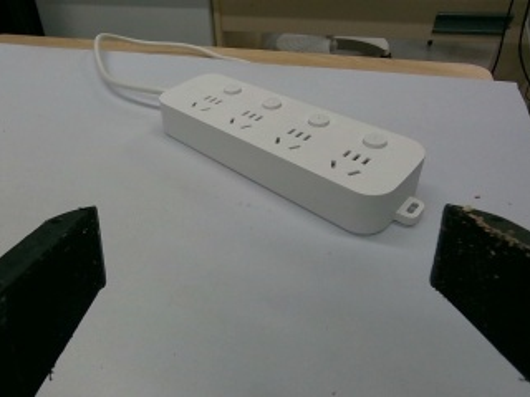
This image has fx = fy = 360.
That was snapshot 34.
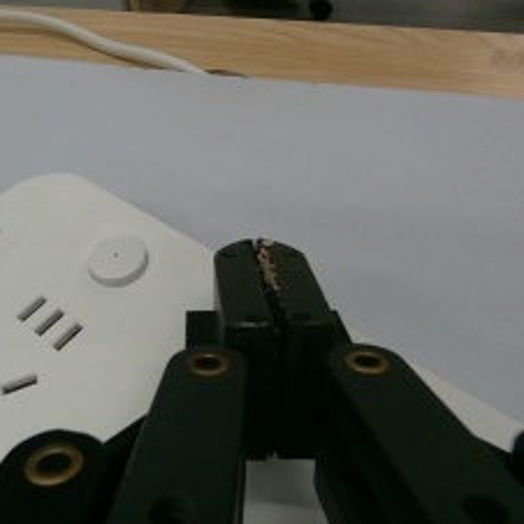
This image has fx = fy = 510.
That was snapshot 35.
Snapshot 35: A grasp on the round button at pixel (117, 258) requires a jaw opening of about 0.014 metres.
